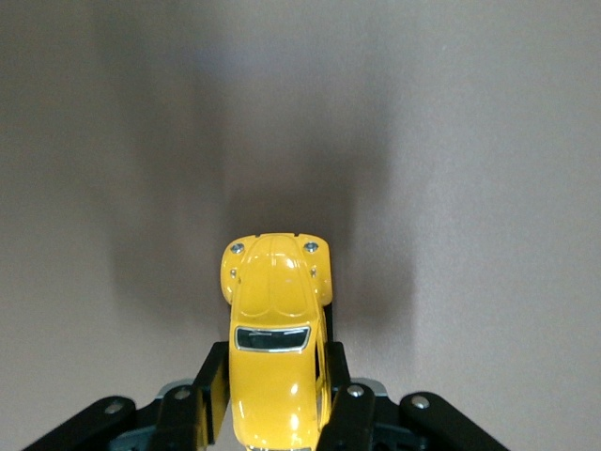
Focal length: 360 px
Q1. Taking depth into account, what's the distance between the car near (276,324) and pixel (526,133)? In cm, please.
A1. 12.9

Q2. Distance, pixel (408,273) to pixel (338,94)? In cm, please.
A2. 8.4

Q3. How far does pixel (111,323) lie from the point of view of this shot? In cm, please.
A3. 17.5

